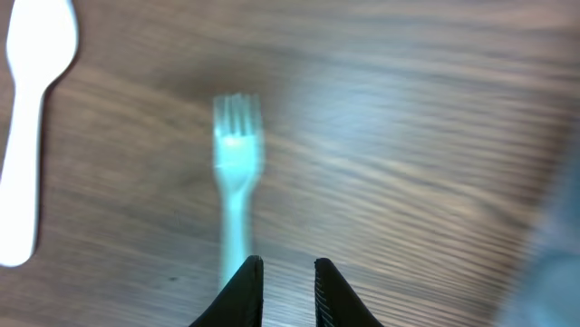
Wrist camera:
Measured left/right from the fingertips, the pale utensil at (x=43, y=30) sits 132 mm to the left.
To be level with the light blue fork at (x=238, y=139), the gripper must still advance 95 mm.
The gripper's remaining advance to be level with the pale utensil at (x=43, y=30) is 101 mm.
